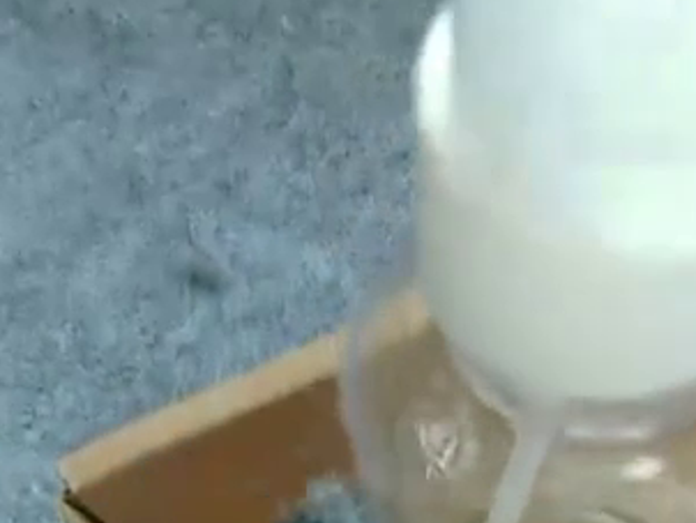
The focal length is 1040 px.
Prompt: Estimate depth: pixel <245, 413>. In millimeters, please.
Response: 136

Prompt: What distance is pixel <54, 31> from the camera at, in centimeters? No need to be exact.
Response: 24

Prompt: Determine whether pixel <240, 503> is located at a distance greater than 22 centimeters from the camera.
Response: No

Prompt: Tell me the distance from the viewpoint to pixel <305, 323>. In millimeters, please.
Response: 188

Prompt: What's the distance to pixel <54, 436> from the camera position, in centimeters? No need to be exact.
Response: 19

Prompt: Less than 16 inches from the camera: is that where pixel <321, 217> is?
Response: Yes

